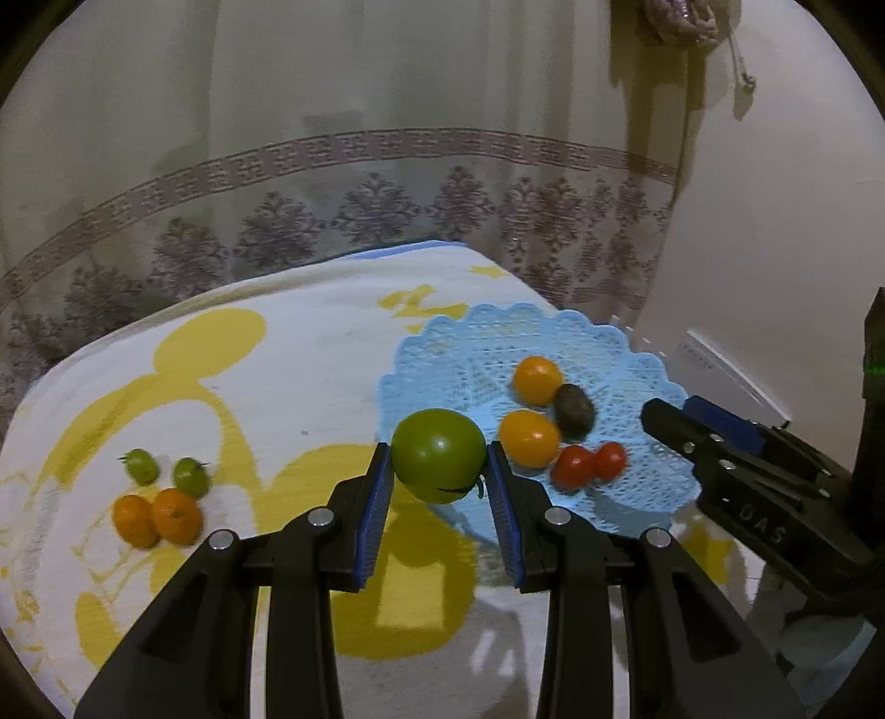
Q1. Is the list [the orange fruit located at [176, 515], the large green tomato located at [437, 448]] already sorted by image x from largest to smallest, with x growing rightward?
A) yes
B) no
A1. B

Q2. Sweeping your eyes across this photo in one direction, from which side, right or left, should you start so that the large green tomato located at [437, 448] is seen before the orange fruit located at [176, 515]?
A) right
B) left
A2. A

